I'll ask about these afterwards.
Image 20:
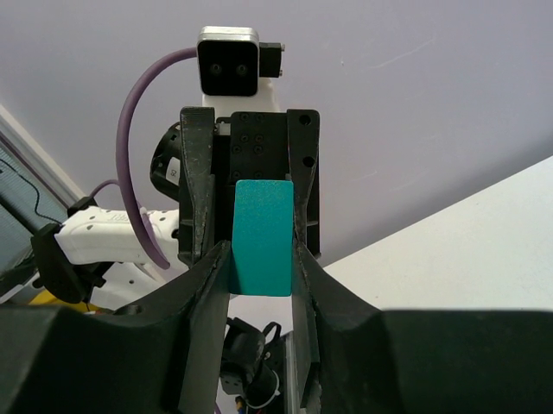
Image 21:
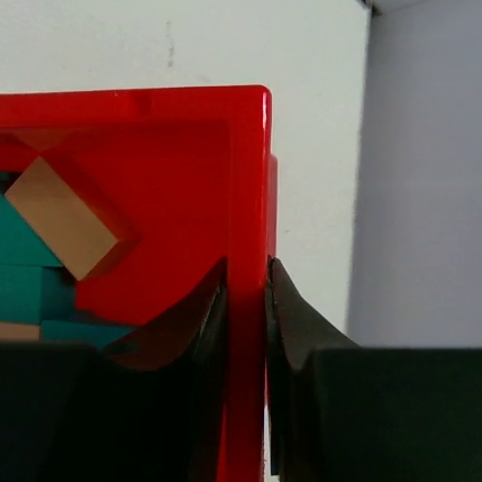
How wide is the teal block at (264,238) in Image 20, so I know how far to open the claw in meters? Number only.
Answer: 0.025
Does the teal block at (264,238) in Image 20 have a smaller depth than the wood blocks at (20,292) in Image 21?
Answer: Yes.
